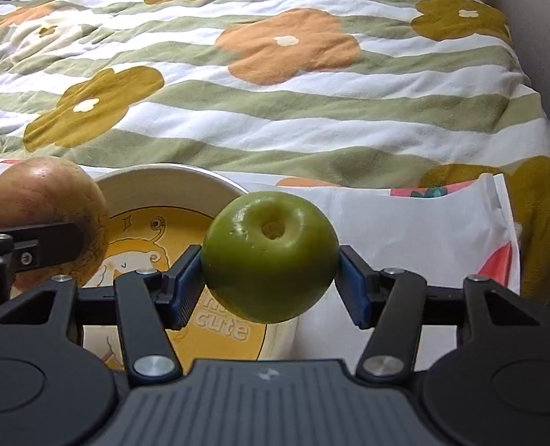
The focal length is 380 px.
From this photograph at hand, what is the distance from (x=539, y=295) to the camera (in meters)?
0.428

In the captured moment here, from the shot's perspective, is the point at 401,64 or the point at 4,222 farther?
the point at 401,64

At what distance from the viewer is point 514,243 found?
21.0 centimetres

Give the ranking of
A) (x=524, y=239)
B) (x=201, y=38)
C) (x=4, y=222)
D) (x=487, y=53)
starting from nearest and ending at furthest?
(x=4, y=222), (x=524, y=239), (x=487, y=53), (x=201, y=38)

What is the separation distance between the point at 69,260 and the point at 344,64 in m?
0.629

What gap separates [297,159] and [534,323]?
1.592 ft

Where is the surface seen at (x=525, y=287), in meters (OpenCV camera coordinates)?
(0.318, 0.095, 0.420)

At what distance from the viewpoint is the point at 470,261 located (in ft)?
0.746

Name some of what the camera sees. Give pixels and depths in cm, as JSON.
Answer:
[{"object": "green apple", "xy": [270, 254], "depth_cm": 11.8}]

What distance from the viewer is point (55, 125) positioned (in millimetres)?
642

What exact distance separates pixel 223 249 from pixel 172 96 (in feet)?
1.927

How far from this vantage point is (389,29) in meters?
0.710

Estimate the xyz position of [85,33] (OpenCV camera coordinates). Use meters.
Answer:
(-0.513, -0.492, 0.865)

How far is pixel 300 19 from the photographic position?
0.753 meters

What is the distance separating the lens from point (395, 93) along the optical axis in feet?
1.971

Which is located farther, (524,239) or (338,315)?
(524,239)

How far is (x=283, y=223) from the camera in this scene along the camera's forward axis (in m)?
0.126

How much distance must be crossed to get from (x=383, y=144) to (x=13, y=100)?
31.92 inches
